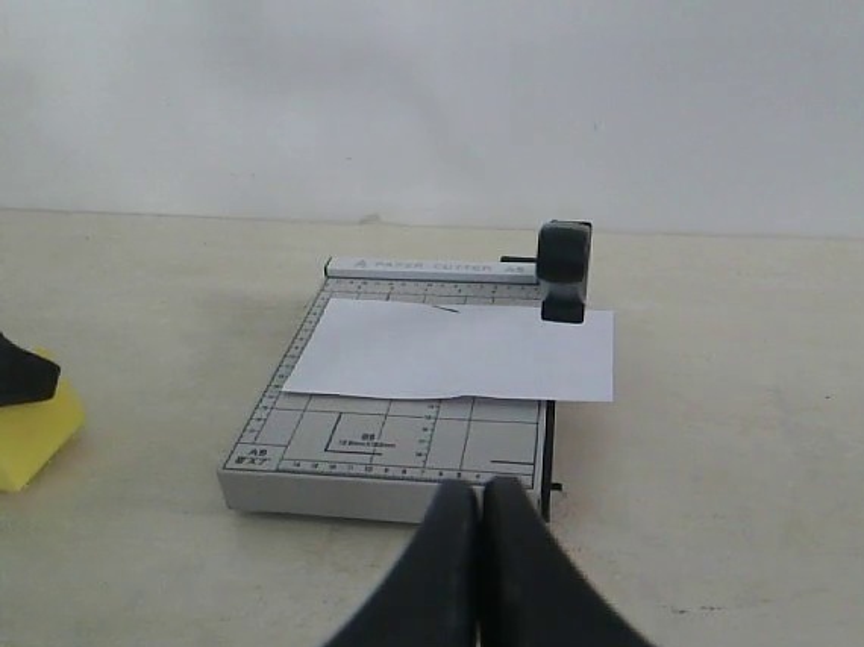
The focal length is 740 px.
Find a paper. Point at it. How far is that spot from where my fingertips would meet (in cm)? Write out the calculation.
Where the fingertips would meet: at (479, 530), depth ≈ 12.0 cm
Paper: at (382, 349), depth ≈ 49.2 cm
Forward = object depth - fingertip depth = 49.2 - 12.0 = 37.2 cm
Right of the fingertips ≈ -6.6 cm
Down from the fingertips ≈ -2.0 cm
Straight-line distance = √(forward² + right² + down²) = √(37.2² + (-6.6)² + (-2.0)²) = 37.8 cm
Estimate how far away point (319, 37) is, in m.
0.618
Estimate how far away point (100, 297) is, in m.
0.631
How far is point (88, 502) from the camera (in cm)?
44.6
